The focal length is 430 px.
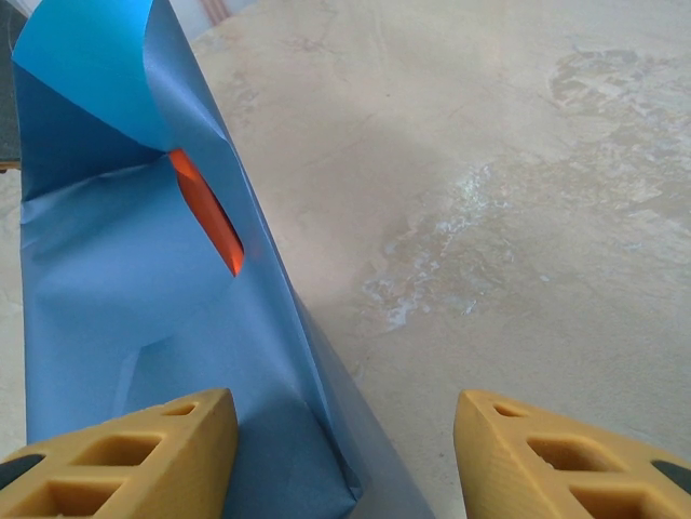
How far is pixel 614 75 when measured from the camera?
1.077 ft

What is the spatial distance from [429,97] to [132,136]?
288 mm

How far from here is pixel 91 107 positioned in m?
0.141

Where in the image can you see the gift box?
[206,211]

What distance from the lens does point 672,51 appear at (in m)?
0.325

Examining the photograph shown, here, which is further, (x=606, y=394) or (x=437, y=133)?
(x=437, y=133)

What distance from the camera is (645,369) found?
0.209 metres

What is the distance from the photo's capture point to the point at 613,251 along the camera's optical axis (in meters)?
0.248

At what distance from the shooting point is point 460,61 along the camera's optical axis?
39.5 centimetres

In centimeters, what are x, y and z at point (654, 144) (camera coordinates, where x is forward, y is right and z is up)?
(28.2, 20.9, 7.5)

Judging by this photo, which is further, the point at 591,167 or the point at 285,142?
the point at 285,142

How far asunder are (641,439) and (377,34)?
43.8 centimetres

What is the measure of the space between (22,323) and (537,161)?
437 mm

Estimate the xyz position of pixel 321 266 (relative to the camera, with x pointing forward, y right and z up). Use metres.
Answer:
(0.304, -0.016, -0.007)

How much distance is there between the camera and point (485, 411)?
0.079 metres

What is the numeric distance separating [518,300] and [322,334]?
0.398 feet

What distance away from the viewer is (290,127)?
41.2cm

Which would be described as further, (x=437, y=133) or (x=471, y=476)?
(x=437, y=133)
